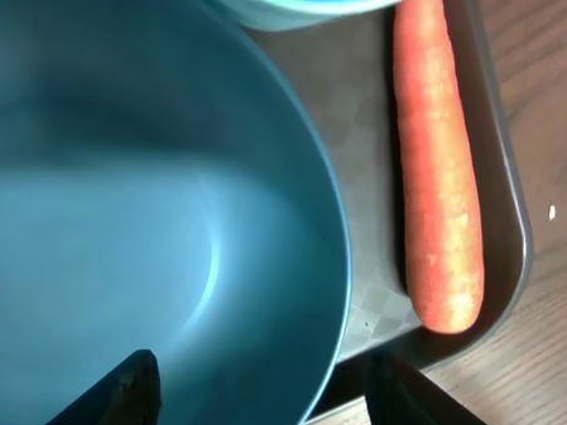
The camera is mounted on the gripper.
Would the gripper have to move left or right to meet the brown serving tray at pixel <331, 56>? right
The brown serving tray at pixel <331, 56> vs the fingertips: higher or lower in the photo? higher
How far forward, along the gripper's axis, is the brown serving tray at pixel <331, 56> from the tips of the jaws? 3.9 in
